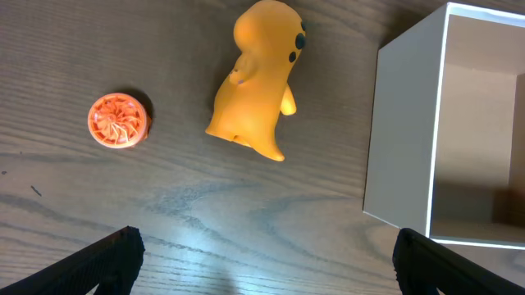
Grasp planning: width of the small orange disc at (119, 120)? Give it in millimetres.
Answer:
51 millimetres.
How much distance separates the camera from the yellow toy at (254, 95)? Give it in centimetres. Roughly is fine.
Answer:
22 centimetres.
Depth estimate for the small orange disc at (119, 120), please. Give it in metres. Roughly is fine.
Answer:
0.25 metres.
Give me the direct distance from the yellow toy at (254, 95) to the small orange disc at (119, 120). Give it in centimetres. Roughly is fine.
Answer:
13 centimetres.
